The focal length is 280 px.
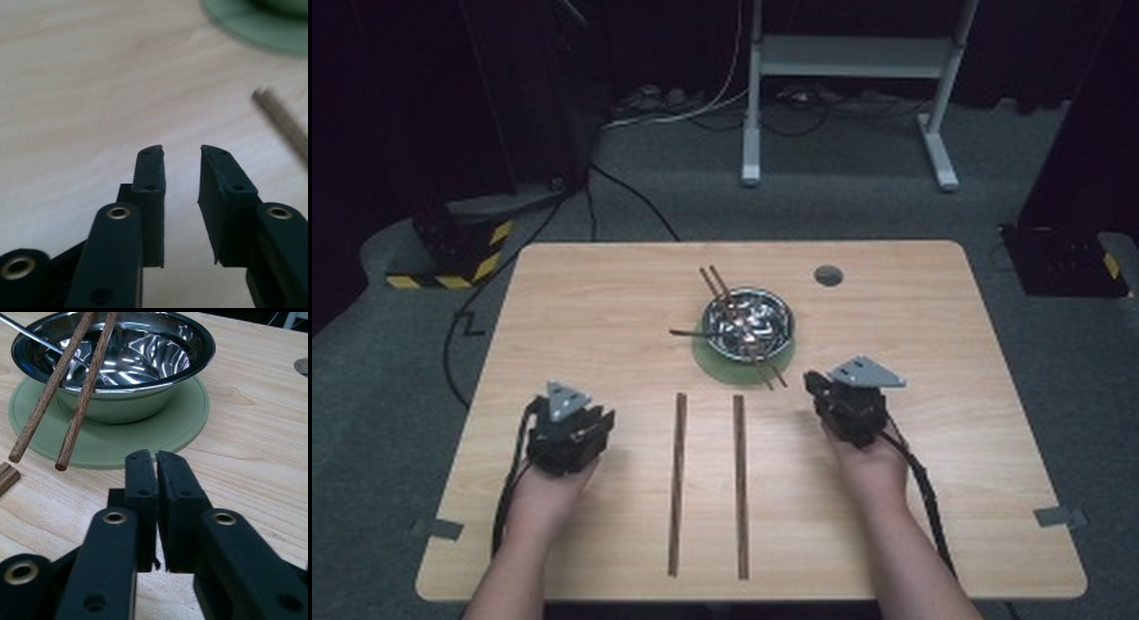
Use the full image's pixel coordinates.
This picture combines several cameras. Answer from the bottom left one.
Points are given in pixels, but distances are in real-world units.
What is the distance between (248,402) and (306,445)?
58 millimetres

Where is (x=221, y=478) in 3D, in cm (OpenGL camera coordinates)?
(4.2, -0.8, -18.0)

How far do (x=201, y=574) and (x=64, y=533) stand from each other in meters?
0.09

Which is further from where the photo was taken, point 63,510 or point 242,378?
point 242,378

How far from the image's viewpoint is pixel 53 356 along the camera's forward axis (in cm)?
20.6

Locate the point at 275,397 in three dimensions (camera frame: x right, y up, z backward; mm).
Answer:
(103, 59, -246)

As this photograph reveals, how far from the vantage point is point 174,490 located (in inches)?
3.08

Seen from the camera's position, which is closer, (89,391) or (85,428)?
(89,391)

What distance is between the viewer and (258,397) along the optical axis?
24.5cm

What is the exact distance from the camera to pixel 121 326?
23.5cm

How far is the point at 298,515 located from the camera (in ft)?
0.54

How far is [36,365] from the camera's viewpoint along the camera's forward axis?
182 mm

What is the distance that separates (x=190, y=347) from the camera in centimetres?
21.0

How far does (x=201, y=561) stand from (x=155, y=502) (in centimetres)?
2.0

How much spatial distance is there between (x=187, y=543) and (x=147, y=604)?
0.214 feet

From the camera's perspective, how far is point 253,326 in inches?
13.84

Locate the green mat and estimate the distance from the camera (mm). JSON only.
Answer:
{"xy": [108, 443], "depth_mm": 188}

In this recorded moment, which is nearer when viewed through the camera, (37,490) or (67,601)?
(67,601)
